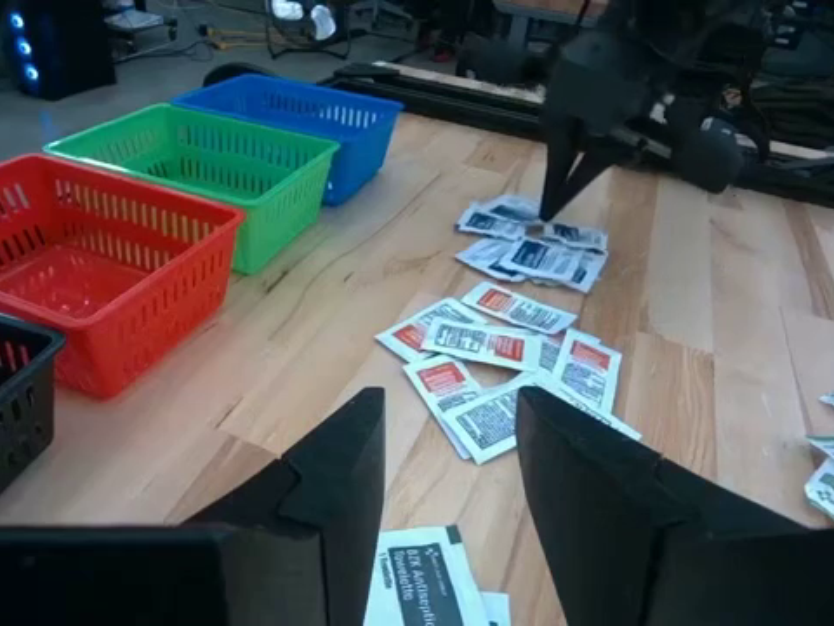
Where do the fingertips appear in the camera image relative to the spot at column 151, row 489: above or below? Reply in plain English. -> In the camera image, the fingertips are above the spot at column 151, row 489.
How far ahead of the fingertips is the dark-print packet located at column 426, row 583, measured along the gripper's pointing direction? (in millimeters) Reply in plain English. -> That'd be 59 mm.
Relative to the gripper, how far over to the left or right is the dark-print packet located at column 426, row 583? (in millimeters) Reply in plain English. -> 2 mm left or so.
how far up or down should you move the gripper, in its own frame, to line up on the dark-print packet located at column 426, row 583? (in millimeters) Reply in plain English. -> Around 102 mm down, I think.
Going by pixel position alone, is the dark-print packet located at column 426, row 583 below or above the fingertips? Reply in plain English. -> The dark-print packet located at column 426, row 583 appears below the fingertips in the photo.
